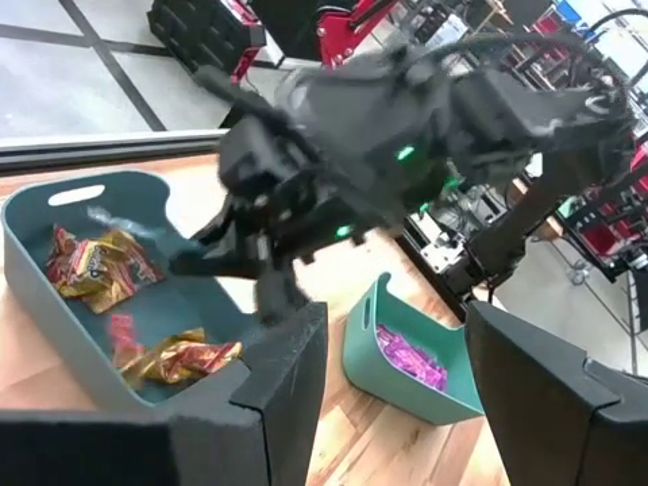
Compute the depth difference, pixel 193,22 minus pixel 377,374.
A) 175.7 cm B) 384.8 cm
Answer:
A)
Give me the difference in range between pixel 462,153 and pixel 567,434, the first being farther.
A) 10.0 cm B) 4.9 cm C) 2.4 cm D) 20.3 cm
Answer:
D)
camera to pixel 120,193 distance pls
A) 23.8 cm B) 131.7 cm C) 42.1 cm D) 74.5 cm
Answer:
C)
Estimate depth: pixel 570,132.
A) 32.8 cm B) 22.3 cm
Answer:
A)
